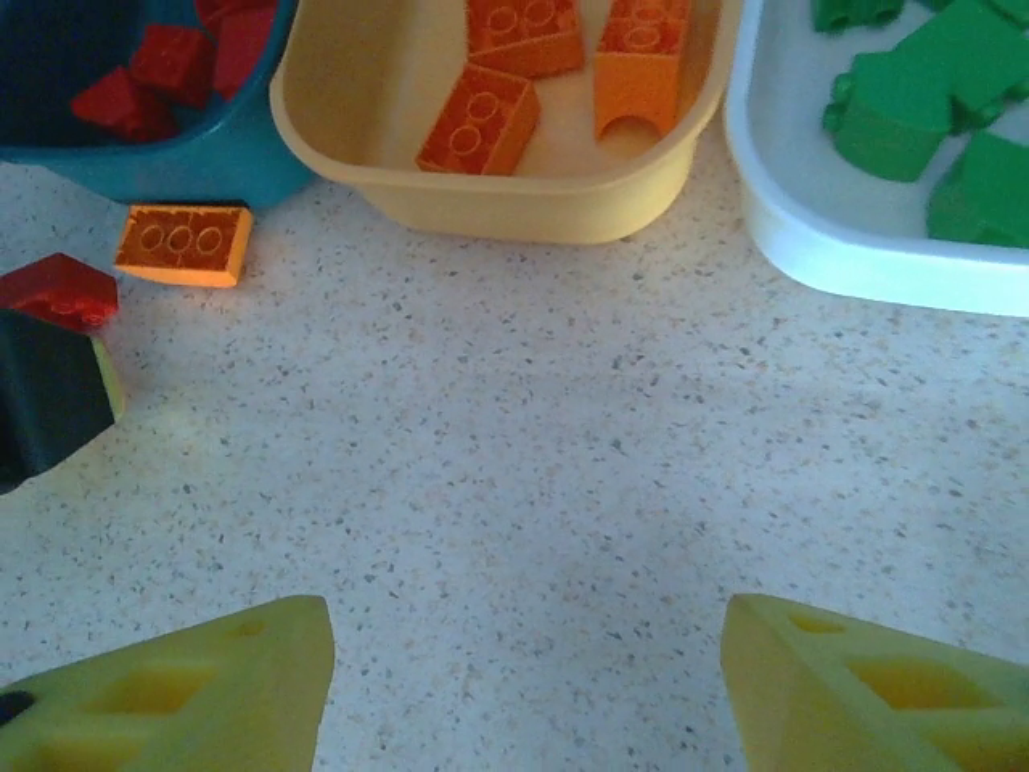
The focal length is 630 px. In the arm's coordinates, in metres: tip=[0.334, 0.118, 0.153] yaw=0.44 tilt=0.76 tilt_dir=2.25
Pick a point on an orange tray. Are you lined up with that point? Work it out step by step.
Orange tray: pixel (484, 201)
Going straight down, the gripper lands at: (612, 592)
Offset right in the image ~ -0.032 m
Offset up in the image ~ 0.128 m
Image right, in the arm's axes = (cos(yaw), sin(yaw)) = (cos(0.44), sin(0.44)) = (0.905, 0.426)
Image up, in the arm's axes = (-sin(yaw), cos(yaw)) = (-0.426, 0.905)
Move = offset right * image right + offset up * image up = -0.032 * (0.905, 0.426) + 0.128 * (-0.426, 0.905) = (-0.083, 0.102) m
New position = tip + move = (0.334, 0.118) + (-0.083, 0.102) = (0.251, 0.220) m
Distance to move = sqrt((-0.083)**2 + 0.102**2) = 0.132 m
Lined up (within 0.02 m)? 0.132 >= 0.02, so no
